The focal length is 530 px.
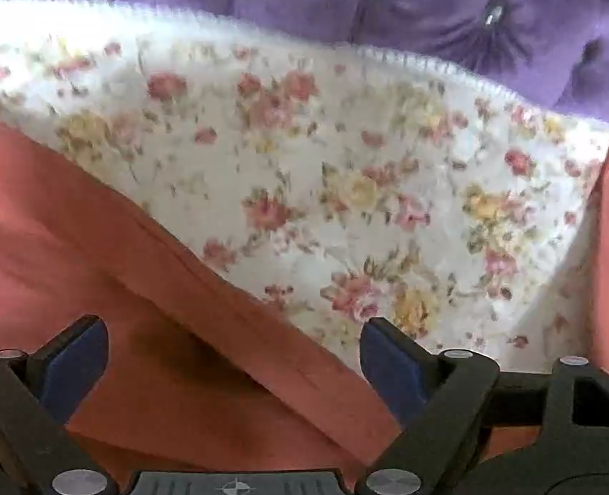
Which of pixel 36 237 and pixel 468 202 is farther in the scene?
pixel 468 202

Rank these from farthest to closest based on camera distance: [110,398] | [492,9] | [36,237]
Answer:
[492,9] > [36,237] > [110,398]

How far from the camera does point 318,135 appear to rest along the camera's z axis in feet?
1.080

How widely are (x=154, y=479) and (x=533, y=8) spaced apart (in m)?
0.411

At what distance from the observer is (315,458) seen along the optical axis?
21.6cm

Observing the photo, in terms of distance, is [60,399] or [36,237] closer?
[60,399]

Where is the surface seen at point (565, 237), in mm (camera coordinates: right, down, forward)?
(179, -3, 332)

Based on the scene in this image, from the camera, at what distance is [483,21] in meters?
0.368

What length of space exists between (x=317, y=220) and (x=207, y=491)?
0.782 feet

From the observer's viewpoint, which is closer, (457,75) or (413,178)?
(413,178)

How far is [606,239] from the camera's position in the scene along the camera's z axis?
0.337 m

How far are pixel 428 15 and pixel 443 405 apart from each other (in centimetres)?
35.6

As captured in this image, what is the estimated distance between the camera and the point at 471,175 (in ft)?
1.119

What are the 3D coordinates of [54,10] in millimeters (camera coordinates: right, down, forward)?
(-187, -180, 342)

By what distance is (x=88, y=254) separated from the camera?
231 mm

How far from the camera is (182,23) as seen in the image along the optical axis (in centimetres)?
35.5

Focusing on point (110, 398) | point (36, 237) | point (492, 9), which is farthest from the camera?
point (492, 9)

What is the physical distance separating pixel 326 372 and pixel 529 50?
1.016 feet

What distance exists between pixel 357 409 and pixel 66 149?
0.214m

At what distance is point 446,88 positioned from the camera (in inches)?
14.84

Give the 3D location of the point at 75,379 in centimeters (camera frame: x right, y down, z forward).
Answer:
(-5.3, 3.2, 11.5)

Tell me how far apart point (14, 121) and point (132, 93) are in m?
0.079

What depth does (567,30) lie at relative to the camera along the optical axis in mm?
363
